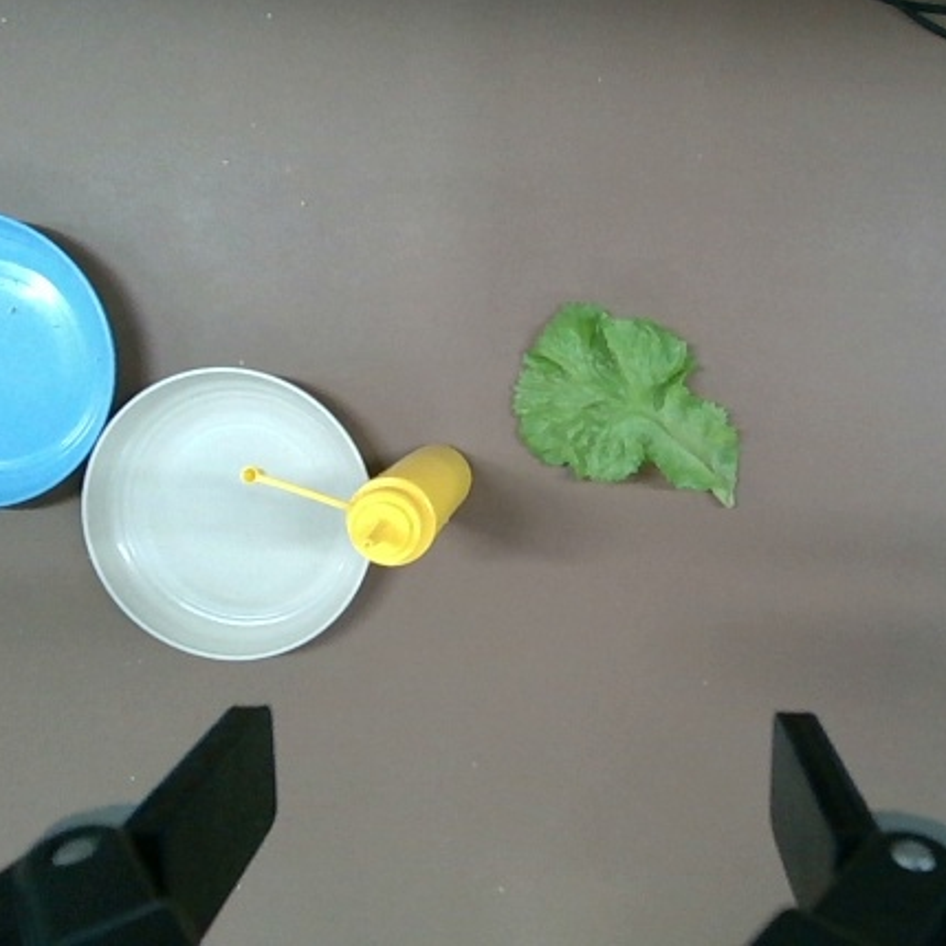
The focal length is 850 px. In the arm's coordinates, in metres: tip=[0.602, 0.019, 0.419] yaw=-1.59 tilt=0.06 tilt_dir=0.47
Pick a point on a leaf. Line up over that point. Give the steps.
Leaf: at (603, 401)
Where the gripper would land: (580, 472)
Offset right in the picture: about 0.015 m
Offset up in the picture: about 0.046 m
Picture right, in the arm's axes = (cos(yaw), sin(yaw)) = (cos(-1.59), sin(-1.59)) = (-0.019, -1.000)
Picture up, in the arm's axes = (-sin(yaw), cos(yaw)) = (1.000, -0.019)
Move = offset right * picture right + offset up * picture up = 0.015 * (-0.019, -1.000) + 0.046 * (1.000, -0.019) = (0.046, -0.016) m
Goal = tip + move = (0.602, 0.019) + (0.046, -0.016) = (0.648, 0.003) m
Distance to move = sqrt(0.046^2 + (-0.016)^2) = 0.049 m
Lined up before moving (within 0.02 m)? 0.049 >= 0.02, so no
